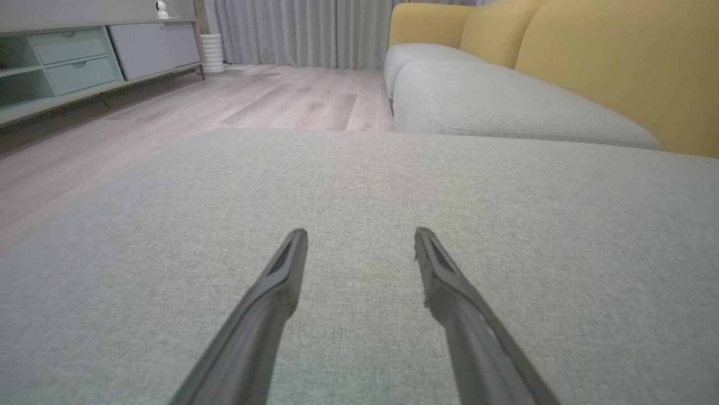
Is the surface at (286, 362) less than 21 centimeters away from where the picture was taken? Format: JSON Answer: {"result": true}
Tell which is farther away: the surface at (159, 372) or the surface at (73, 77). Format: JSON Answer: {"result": "surface at (73, 77)"}
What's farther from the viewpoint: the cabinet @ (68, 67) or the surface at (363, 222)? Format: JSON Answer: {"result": "cabinet @ (68, 67)"}
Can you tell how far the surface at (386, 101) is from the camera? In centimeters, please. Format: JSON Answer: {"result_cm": 207.6}
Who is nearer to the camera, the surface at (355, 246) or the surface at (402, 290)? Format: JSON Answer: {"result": "surface at (402, 290)"}
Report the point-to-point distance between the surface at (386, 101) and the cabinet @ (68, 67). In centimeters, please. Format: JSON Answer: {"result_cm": 188.3}
